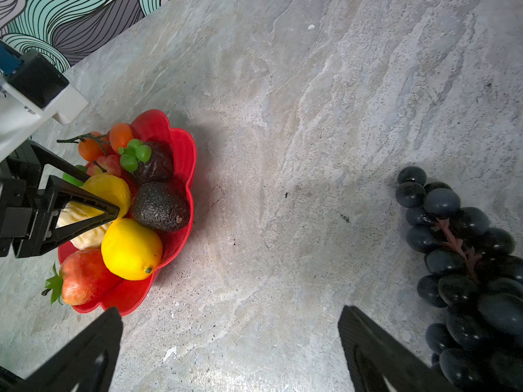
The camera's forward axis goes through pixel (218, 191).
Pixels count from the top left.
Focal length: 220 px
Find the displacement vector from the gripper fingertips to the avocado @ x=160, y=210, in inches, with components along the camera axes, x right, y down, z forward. (-2.9, -1.3, 5.8)
